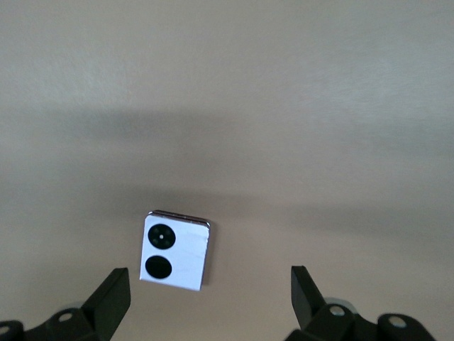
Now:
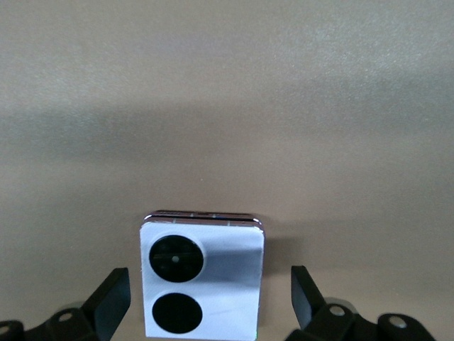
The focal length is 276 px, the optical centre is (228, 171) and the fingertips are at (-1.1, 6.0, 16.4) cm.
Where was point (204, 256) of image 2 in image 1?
[176, 237]
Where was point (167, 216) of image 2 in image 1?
[160, 213]
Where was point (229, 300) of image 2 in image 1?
[187, 264]
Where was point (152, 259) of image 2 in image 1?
[149, 235]
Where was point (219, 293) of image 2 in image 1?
[182, 259]
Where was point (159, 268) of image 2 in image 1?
[152, 240]
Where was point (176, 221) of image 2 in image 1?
[165, 216]
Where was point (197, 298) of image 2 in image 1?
[170, 260]
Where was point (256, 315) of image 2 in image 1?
[201, 275]
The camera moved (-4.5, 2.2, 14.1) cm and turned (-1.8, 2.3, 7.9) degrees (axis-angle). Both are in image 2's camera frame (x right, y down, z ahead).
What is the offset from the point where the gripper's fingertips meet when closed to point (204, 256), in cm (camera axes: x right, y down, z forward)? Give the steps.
Same point in image 1: (176, 237)
Lens distortion: small
Without the rotation = (176, 237) rotated by (1.8, -2.3, -7.9) degrees = (174, 236)
Shift in x = 174 − 204 = -30 px
Pixels from centre = 174 − 228 = -54 px
Depth = (focal length × move right − pixels from centre × move ahead) / shift = (276 × (-4.5) − (-54) × 14.1) / (-30) = (-1242 − (-761.4)) / (-30) = -480.6 / (-30) = 16.0 cm
Right of the camera = (x − centre x) × depth / focal length = (204 − 228) × 16.0 / 276 = -1.4 cm
Down from the camera = (y − centre y) × depth / focal length = (256 − 171) × 16.0 / 276 = 4.9 cm
Offset = (right, down, depth) − fingertips = (-1.4, 4.9, 16.0) − (-1.1, 6.0, 16.4) = (-0.3, -1.1, -0.4) cm
Would closing now pinch that exact spot? maybe
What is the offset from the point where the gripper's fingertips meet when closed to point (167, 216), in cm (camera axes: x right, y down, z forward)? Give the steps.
Same point in image 1: (160, 213)
Lens distortion: small, but the point shifts too little to triangulate reliably
Depth by eye ≈ 15.8 cm
Right of the camera = (x − centre x) × depth / focal length = (167 − 228) × 15.8 / 276 = -3.5 cm
Down from the camera = (y − centre y) × depth / focal length = (216 − 171) × 15.8 / 276 = 2.6 cm
Offset = (right, down, depth) − fingertips = (-3.5, 2.6, 15.8) − (-1.1, 6.0, 16.4) = (-2.4, -3.4, -0.6) cm
Would closing now pinch that exact spot? no
